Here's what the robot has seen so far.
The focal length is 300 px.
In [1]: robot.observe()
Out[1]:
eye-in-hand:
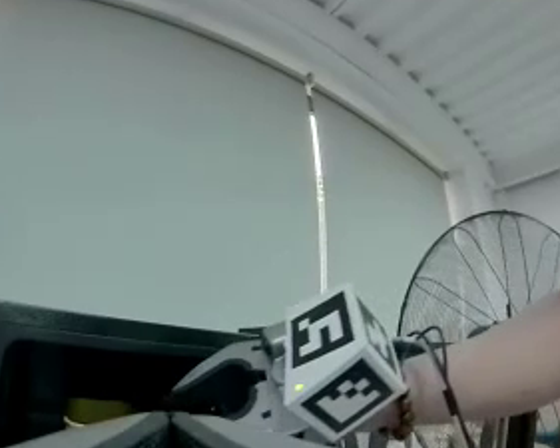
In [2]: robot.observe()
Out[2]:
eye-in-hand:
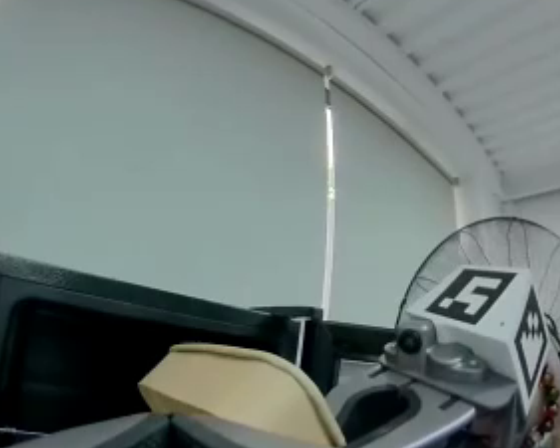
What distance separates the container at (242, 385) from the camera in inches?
I'd estimate 6 in.
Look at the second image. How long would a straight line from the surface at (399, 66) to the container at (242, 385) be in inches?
~93 in
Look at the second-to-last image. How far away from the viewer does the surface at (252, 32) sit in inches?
62 in from the camera.
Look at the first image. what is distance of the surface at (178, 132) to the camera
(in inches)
Its depth is about 46 in.
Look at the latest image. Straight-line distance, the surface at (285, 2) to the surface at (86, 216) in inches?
Somewhere around 59 in.
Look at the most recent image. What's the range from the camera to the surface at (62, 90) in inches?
That's 33 in.
